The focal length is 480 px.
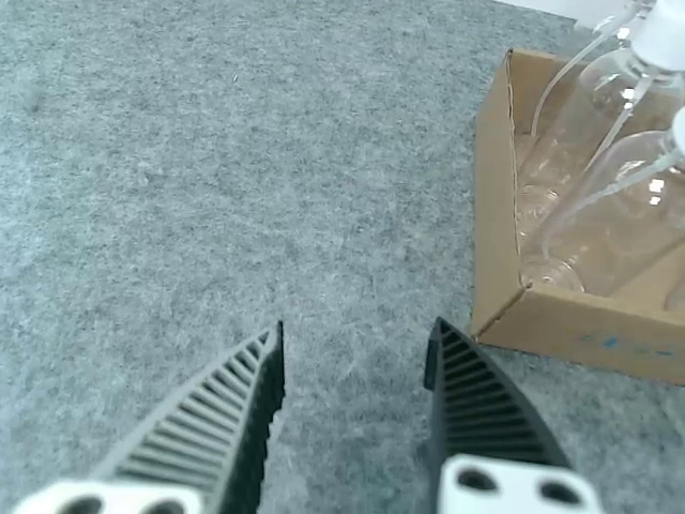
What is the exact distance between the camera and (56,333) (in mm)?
194

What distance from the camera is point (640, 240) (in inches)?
7.01

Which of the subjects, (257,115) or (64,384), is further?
(257,115)

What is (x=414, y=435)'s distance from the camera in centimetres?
18.3

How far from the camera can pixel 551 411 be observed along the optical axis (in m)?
0.192

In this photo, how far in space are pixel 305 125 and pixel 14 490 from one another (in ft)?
0.649

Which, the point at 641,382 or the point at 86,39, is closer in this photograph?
the point at 641,382

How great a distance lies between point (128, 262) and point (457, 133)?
175 millimetres

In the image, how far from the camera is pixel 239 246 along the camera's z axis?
21.6 centimetres

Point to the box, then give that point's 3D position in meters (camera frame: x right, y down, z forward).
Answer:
(498,214), at (0.067, -0.020, 0.207)

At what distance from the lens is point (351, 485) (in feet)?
0.572

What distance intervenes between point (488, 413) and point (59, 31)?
12.12 inches

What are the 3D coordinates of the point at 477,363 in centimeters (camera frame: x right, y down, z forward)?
(3.1, 2.4, 11.2)

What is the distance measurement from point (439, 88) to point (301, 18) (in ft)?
0.315

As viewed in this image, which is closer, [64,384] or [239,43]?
[64,384]

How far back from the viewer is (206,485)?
0.076 meters

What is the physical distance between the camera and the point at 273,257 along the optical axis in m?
0.214

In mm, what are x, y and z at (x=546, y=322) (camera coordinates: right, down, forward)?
(78, 24, 185)
